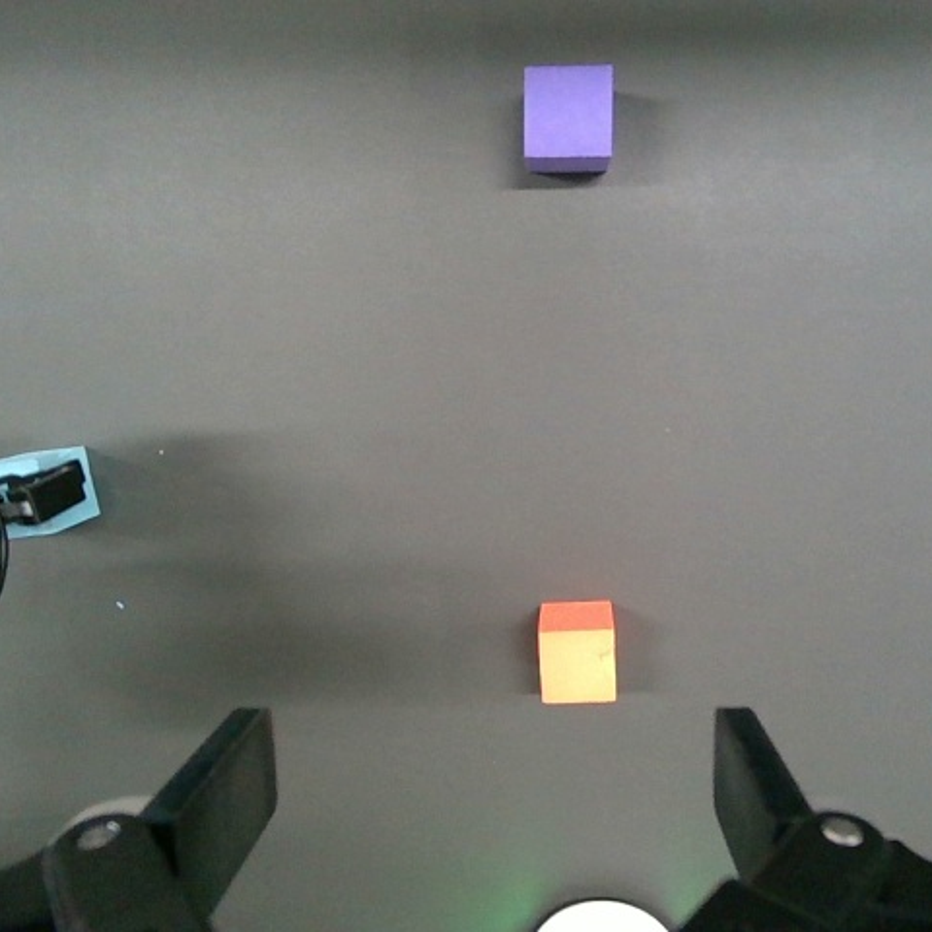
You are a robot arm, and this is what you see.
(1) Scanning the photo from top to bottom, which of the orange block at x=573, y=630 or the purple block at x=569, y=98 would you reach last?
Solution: the orange block
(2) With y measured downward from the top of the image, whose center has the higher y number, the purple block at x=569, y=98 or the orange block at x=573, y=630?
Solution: the orange block
